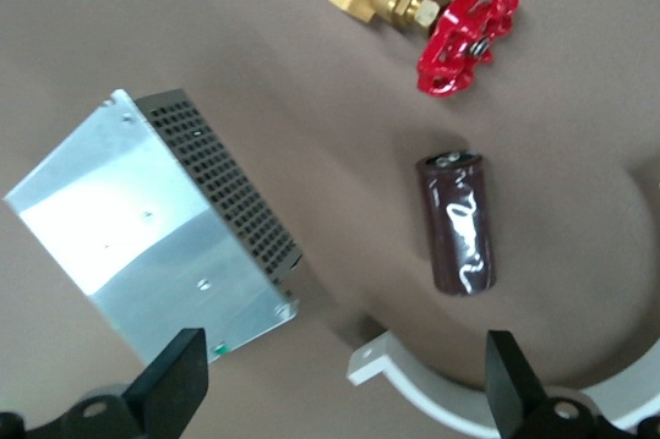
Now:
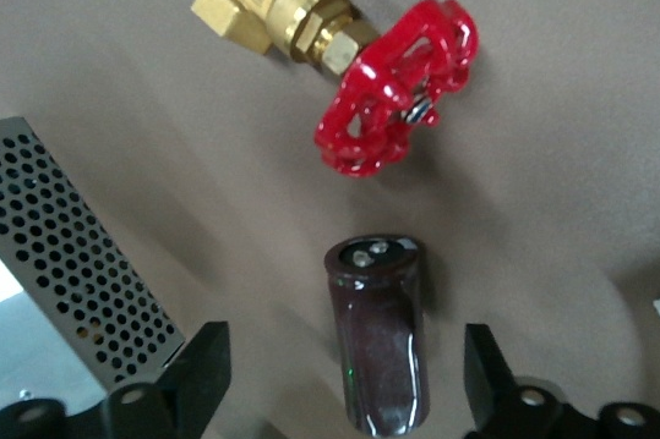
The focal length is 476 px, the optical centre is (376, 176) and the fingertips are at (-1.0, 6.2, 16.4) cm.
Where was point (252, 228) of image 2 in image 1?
[355, 156]
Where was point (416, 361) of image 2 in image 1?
[486, 236]
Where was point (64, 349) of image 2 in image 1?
[232, 243]
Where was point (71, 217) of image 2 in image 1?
[221, 158]
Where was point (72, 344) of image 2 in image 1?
[237, 239]
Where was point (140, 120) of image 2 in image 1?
[269, 82]
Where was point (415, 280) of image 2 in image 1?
[483, 176]
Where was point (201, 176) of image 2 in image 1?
[316, 120]
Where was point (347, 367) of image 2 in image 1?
[436, 241]
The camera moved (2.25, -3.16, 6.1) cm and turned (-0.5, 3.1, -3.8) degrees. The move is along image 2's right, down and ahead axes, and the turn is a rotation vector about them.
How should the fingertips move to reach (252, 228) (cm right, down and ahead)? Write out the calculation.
In image 1: (355, 156)
Lens distortion: small
Without the rotation = (355, 156) rotated by (0.5, -3.1, 3.8) degrees = (331, 150)
Parallax in x = 331 - 252 = 79 px
Pixels from centre = 331 - 376 = -45 px
Depth = (focal length × move right - pixels from centre × move ahead) / parallax = (476 × 2.25 - (-45) × 6.1) / 79 = (1071 - (-274.5)) / 79 = 1345.5 / 79 = 17.0 cm
Right of the camera = (x - centre x) × depth / focal length = (252 - 376) × 17.0 / 476 = -4.4 cm
Down from the camera = (y - centre y) × depth / focal length = (228 - 176) × 17.0 / 476 = 1.9 cm
From the fingertips = (right, down, depth) - fingertips = (-4.4, 1.9, 17.0) - (-1.0, 6.2, 16.4) = (-3.4, -4.3, 0.6) cm
Between the fingers? no
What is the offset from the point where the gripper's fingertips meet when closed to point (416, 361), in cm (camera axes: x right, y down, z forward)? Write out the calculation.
In image 1: (486, 236)
Lens distortion: small
Without the rotation = (486, 236) rotated by (0.5, -3.1, 3.8) degrees = (455, 237)
Parallax in y = 237 - 361 = -124 px
Pixels from centre = 237 - 176 = 61 px
Depth = (focal length × move down - pixels from centre × move ahead) / parallax = (476 × (-3.16) - 61 × 6.1) / (-124) = (-1504.16 - 372.1) / (-124) = -1876.26 / (-124) = 15.1 cm
Right of the camera = (x - centre x) × depth / focal length = (416 - 376) × 15.1 / 476 = 1.3 cm
Down from the camera = (y - centre y) × depth / focal length = (361 - 176) × 15.1 / 476 = 5.9 cm
From the fingertips = (right, down, depth) - fingertips = (1.3, 5.9, 15.1) - (-1.0, 6.2, 16.4) = (2.3, -0.3, -1.3) cm
Between the fingers? maybe
